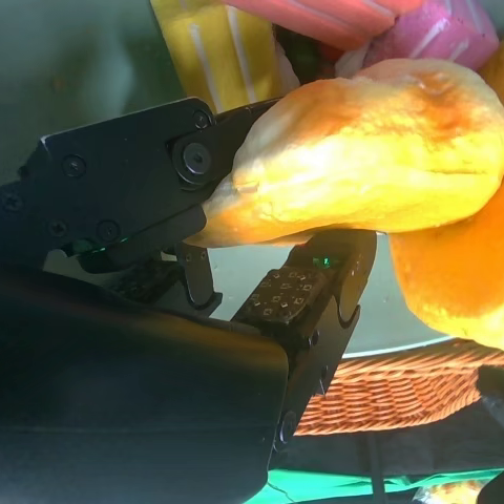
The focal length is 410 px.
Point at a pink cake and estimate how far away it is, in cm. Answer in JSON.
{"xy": [433, 37], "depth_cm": 12.5}
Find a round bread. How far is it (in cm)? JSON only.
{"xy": [349, 130], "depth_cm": 7.9}
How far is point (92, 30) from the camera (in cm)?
14.7
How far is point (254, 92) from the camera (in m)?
0.136
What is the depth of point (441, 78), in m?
0.097
